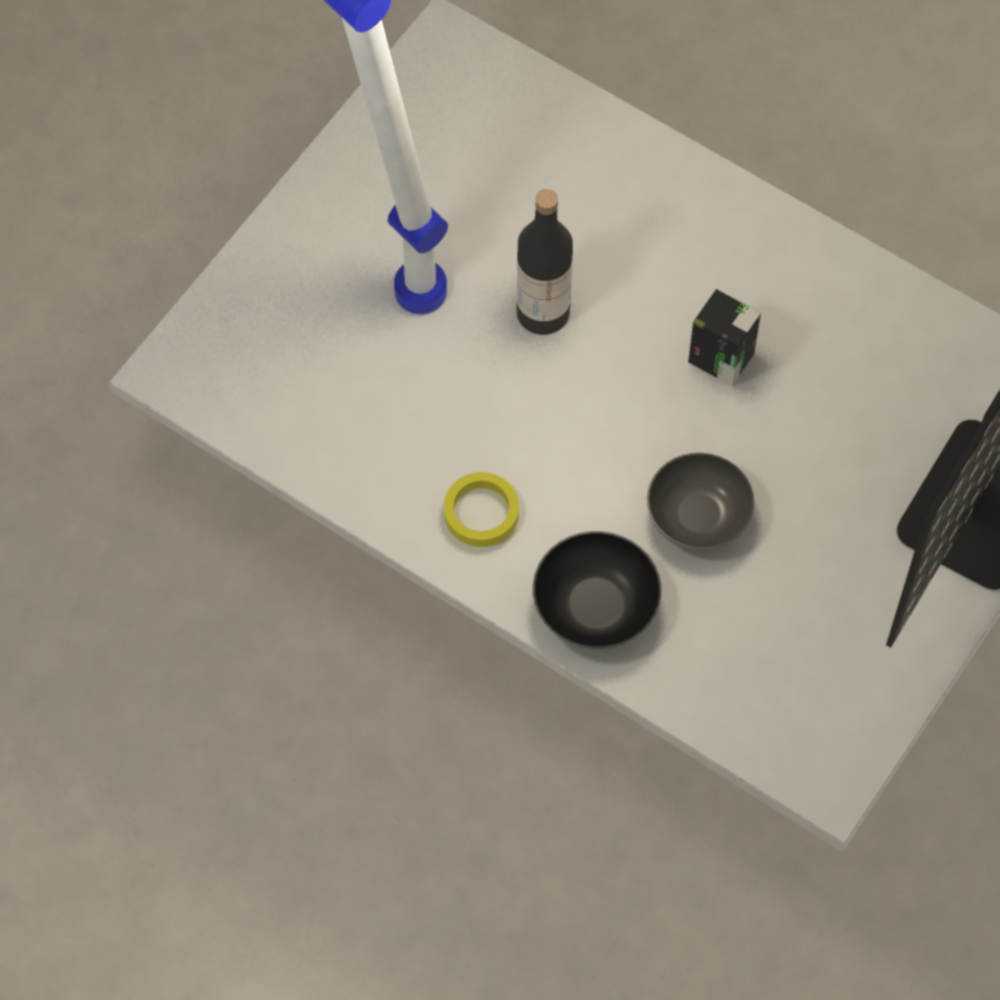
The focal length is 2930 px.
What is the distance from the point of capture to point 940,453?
13.229ft

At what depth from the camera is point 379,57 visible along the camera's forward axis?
352.7 cm

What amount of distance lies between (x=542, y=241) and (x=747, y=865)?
3.588 ft

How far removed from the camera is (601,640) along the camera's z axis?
3902 millimetres

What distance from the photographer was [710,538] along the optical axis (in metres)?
3.977

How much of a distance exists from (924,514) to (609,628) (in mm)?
464

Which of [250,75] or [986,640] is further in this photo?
[250,75]

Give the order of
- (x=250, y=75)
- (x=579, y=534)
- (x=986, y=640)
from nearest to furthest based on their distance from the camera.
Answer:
(x=579, y=534) → (x=986, y=640) → (x=250, y=75)

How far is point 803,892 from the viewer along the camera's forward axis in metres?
4.436

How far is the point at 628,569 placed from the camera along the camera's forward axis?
394.7 cm

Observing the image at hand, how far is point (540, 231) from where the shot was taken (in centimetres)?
391.8

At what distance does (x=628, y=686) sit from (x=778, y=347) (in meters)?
0.560

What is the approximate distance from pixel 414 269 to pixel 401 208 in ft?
0.550

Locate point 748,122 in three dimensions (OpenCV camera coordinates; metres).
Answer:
(0.429, -0.651, 5.046)

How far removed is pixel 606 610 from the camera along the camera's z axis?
3.932 metres

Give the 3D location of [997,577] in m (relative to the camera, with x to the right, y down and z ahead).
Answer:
(0.671, 0.105, 3.948)

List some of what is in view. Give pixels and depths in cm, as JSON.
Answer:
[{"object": "bottle", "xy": [544, 269], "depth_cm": 396.0}, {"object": "bowl", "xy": [700, 501], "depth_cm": 400.4}]

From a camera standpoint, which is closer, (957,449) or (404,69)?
(957,449)
